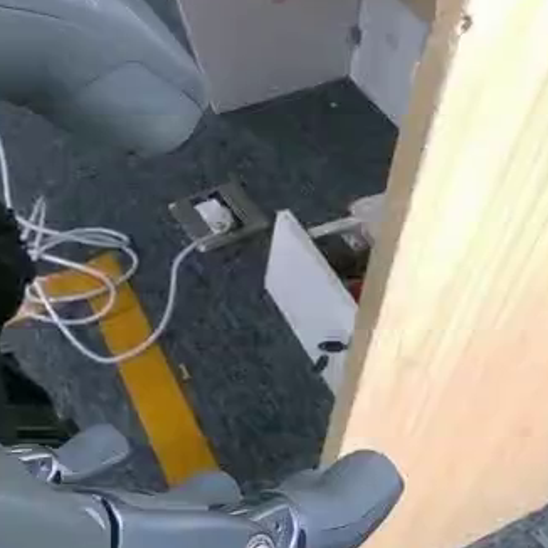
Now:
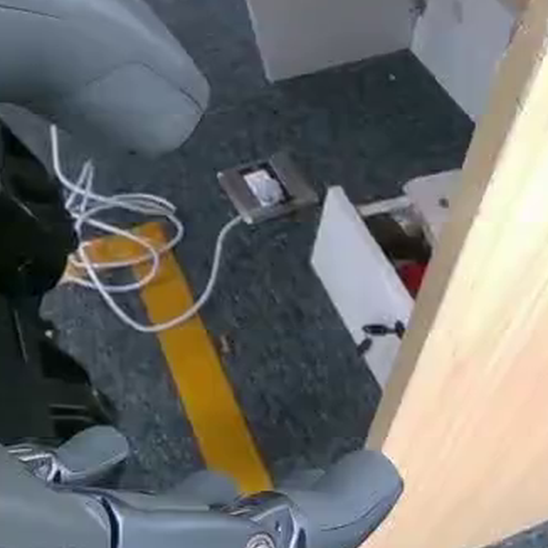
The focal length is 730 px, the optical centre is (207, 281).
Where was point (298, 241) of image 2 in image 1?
[251, 266]
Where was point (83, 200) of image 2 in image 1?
[36, 236]
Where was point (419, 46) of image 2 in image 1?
[357, 73]
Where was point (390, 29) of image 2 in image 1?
[330, 59]
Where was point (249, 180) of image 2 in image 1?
[200, 209]
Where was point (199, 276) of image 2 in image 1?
[156, 306]
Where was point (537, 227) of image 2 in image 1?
[464, 226]
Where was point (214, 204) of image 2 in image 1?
[167, 234]
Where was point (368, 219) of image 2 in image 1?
[318, 240]
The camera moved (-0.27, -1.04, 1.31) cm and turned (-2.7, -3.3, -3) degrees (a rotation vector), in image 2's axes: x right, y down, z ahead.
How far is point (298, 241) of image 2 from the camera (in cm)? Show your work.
Same point in image 1: (251, 266)
Lens distortion: small
Without the rotation = (251, 266) rotated by (2.7, 3.3, 3) degrees = (295, 235)
Parallax in y = 235 − 241 = -6 px, too small to triangulate
Depth by eye ≈ 114.8 cm
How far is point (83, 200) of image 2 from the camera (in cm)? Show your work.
Same point in image 1: (36, 236)
Lens distortion: small
Without the rotation = (36, 236) rotated by (2.7, 3.3, 3) degrees = (83, 194)
Parallax in y = 194 − 200 = -6 px, too small to triangulate
Depth by eye ≈ 114.5 cm
